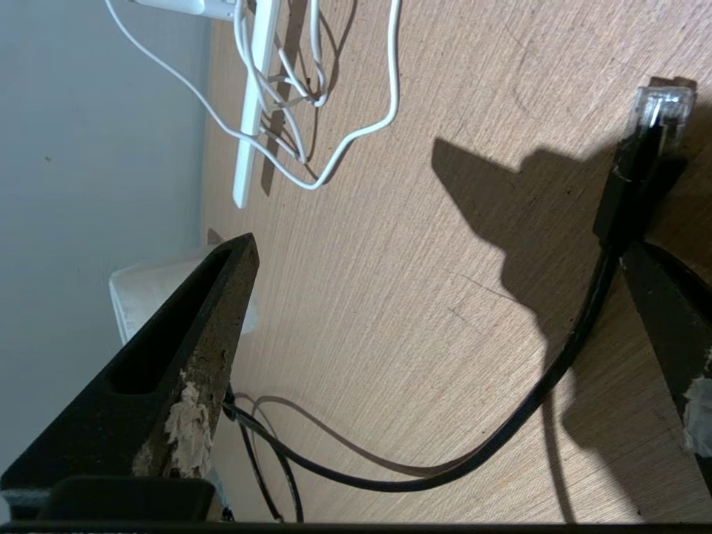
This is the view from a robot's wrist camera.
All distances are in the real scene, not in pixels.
Query: From the spot at pixel column 8, row 426, how far is the spot at pixel column 116, row 214? Say it as you would aloud.
Result: three hundred sixty-three millimetres
Query: distance camera the spot at pixel column 301, row 231
Say it as you would aloud.
Result: three hundred thirty-one millimetres
Query: In this picture, how far from the camera is the spot at pixel column 8, row 426? Say it as you would aloud.
Result: six hundred fifty-five millimetres
Query: Need depth of the spot at pixel column 492, row 269 from the camera. Say it as you would aloud.
Result: one hundred seventy-nine millimetres
Query: Looking at this photo, what's the depth of the spot at pixel column 66, row 38? Say it as you would aloud.
Result: three hundred seventy-two millimetres
Query: please estimate depth for the spot at pixel column 116, row 214
Say it as you would aloud.
Result: five hundred three millimetres
Query: What's the range from the camera to the spot at pixel column 165, row 450? Say it as you would aloud.
Result: seventy-two millimetres
